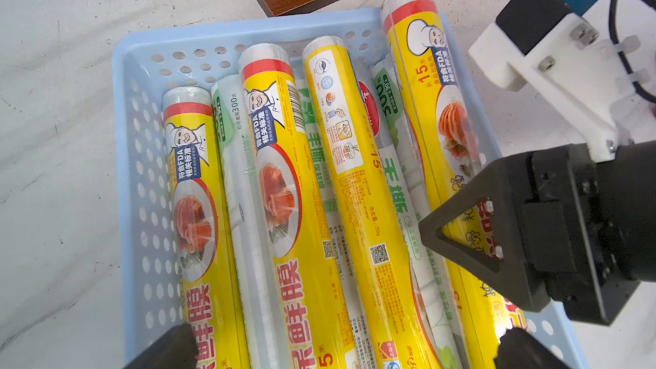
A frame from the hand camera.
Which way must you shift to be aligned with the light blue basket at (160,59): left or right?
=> I'm going with left.
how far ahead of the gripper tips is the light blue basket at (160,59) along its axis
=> I'd say 6.9 inches.
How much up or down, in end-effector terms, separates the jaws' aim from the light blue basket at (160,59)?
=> Roughly 2.0 inches up.
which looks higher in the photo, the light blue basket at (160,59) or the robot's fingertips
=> The light blue basket at (160,59) is higher in the photo.
